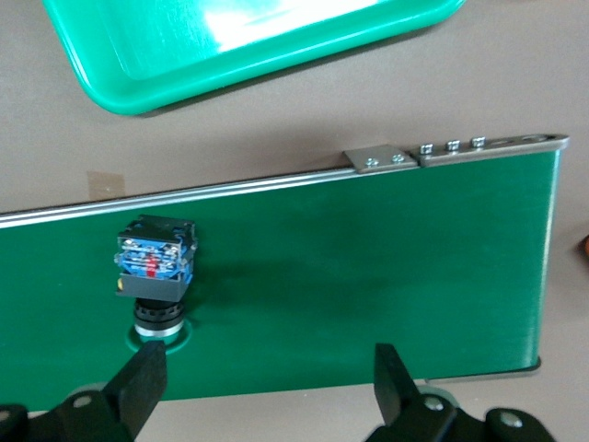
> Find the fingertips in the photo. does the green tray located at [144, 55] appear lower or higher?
higher
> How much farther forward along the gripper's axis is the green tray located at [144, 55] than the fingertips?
10.0 cm
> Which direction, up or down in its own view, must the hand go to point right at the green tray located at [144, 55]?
up
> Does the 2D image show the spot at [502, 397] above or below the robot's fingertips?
below
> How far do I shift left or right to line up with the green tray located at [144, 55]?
left: 9.3 cm
